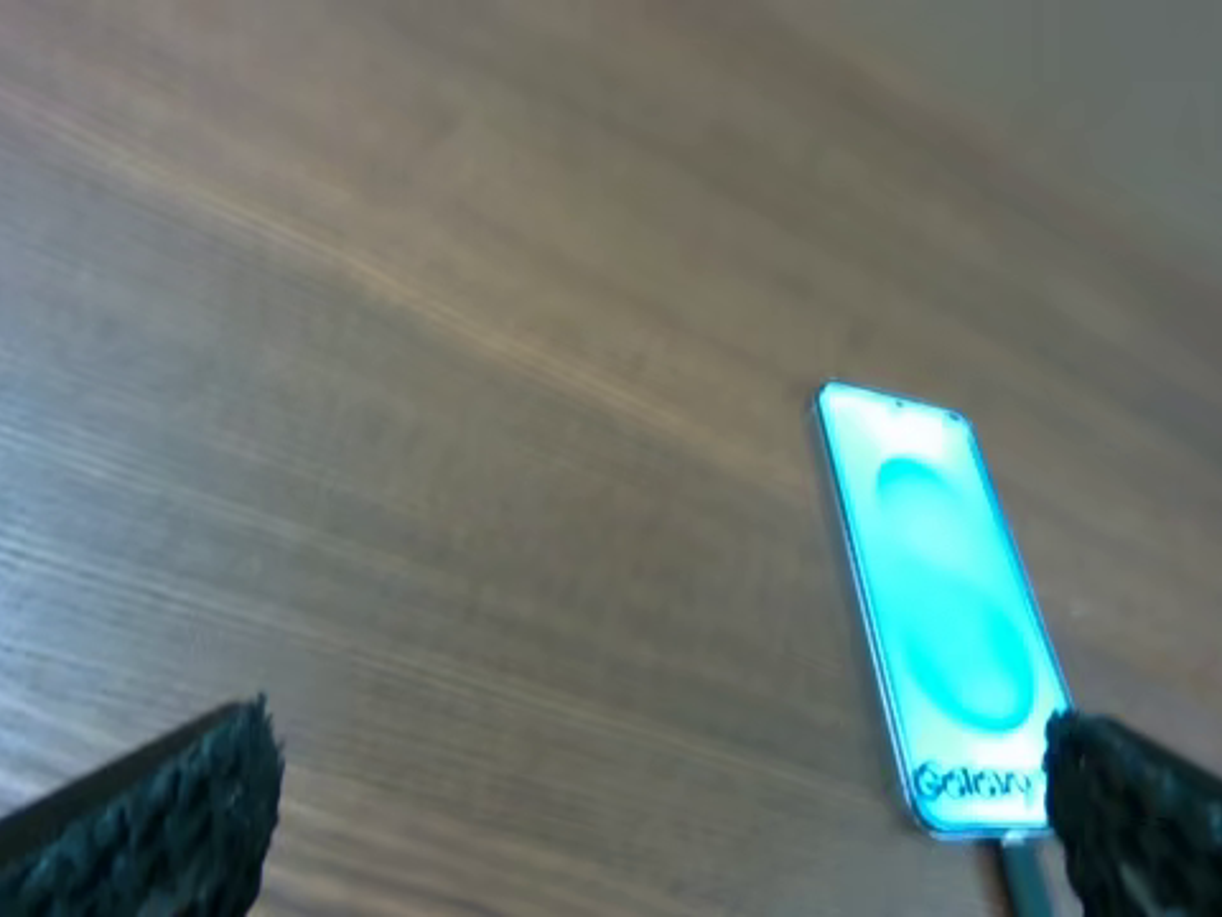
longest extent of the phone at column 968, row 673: 14.7 centimetres
